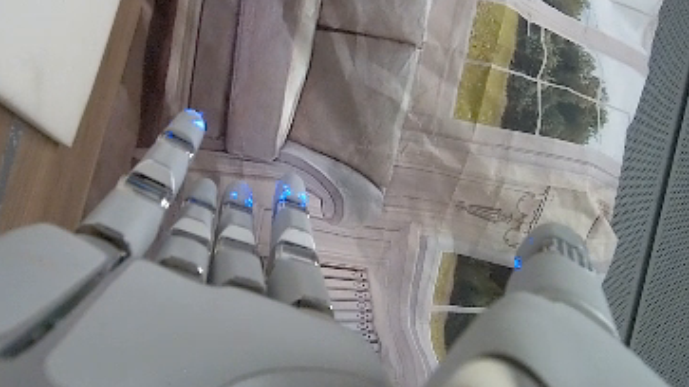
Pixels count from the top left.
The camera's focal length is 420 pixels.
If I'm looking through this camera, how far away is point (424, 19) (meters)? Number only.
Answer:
0.59
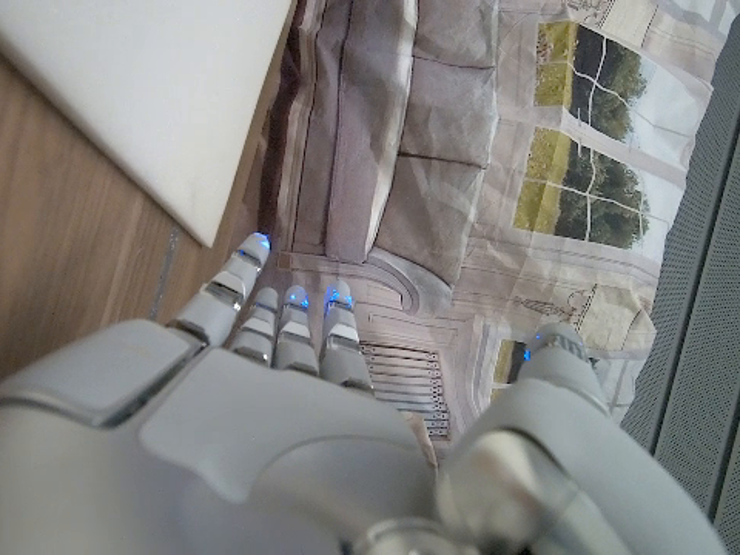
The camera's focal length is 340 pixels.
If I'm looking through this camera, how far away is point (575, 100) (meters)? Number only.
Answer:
0.63
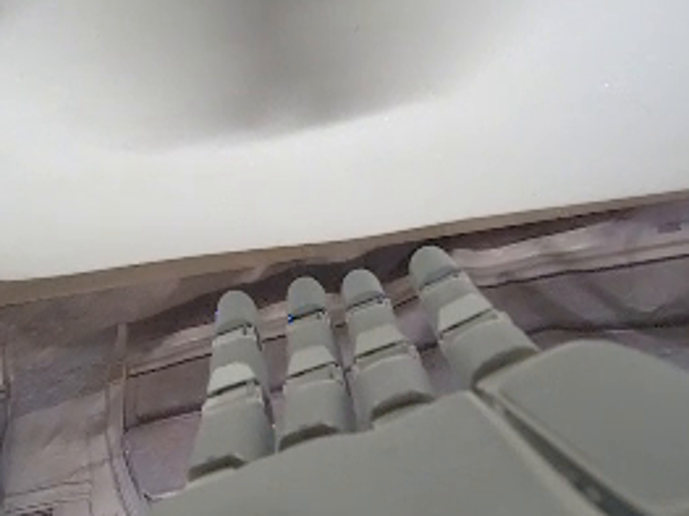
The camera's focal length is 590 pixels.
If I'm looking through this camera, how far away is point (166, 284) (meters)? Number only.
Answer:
0.64
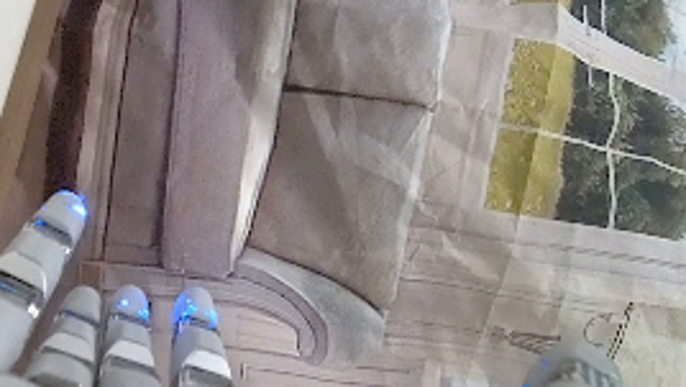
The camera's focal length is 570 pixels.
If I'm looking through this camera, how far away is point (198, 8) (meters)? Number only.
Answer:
0.57
